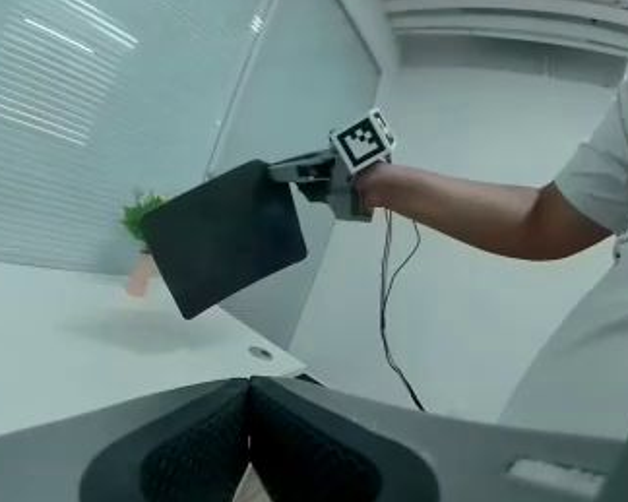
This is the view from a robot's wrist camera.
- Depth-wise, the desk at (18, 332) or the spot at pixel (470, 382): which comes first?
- The desk at (18, 332).
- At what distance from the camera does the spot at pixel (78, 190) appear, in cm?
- 66.8 cm.
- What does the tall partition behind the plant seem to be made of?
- It seems to be made of glass panels with blinds.
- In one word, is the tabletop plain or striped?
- Plain
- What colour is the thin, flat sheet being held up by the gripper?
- Black or very dark grey
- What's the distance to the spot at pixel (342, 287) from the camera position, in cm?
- 204.7 cm.
